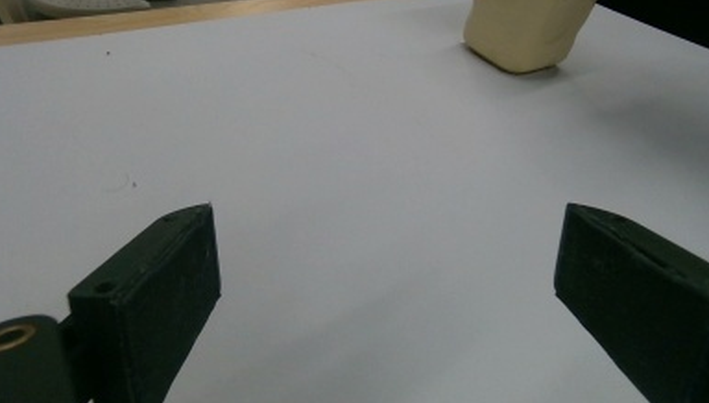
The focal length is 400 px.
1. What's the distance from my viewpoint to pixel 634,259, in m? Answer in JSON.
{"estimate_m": 0.073}
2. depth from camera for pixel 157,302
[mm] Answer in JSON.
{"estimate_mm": 68}
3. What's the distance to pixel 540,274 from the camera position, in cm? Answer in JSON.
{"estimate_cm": 20.5}
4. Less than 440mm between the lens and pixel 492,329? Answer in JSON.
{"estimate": true}
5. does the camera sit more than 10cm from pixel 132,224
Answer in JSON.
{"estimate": true}
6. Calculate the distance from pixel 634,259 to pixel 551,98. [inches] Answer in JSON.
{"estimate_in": 12.1}
